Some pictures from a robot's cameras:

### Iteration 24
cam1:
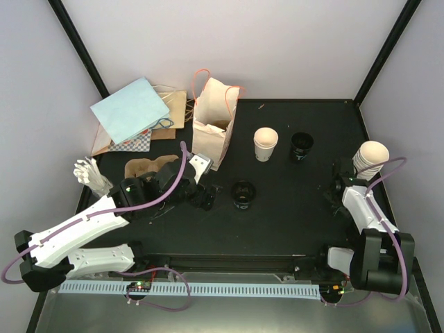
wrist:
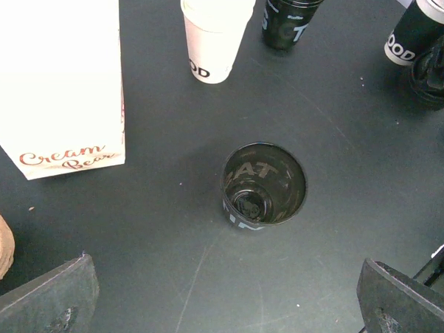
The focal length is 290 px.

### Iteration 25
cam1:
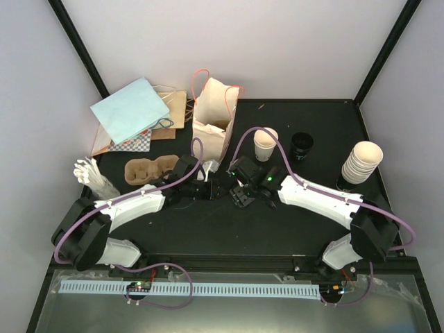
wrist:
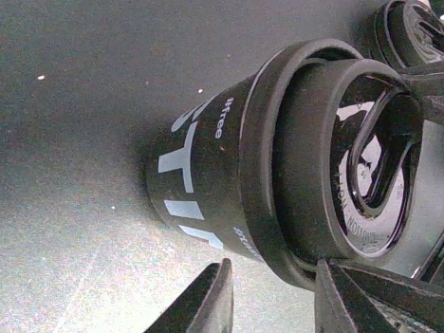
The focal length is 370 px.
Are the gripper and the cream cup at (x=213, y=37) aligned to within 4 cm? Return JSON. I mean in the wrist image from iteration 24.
{"value": false}
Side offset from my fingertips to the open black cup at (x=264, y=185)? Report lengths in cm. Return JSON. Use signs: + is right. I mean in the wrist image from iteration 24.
{"right_cm": 4.3}
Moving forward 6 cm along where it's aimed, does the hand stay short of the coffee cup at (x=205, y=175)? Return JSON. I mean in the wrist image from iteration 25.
{"value": false}
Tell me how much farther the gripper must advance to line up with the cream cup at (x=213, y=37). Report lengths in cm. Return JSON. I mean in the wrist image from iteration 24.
{"value_cm": 31.6}
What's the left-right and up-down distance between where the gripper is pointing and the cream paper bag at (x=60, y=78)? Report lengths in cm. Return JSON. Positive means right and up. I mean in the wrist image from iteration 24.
{"right_cm": -13.0, "up_cm": 4.4}
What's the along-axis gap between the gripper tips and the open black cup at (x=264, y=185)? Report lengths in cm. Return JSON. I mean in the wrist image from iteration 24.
{"value_cm": 25.1}
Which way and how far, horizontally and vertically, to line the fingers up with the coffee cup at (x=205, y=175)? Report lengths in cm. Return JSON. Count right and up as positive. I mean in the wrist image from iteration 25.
{"right_cm": -2.3, "up_cm": 1.3}
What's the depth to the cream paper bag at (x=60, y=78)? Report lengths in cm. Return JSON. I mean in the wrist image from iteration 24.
{"value_cm": 21.9}
